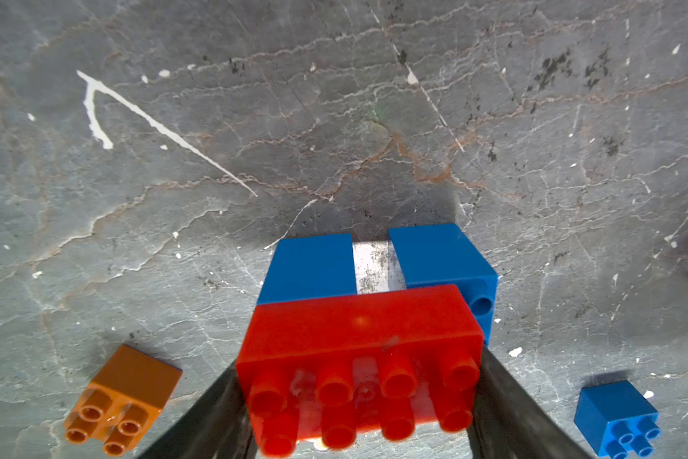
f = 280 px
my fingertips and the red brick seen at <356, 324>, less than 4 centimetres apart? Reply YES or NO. YES
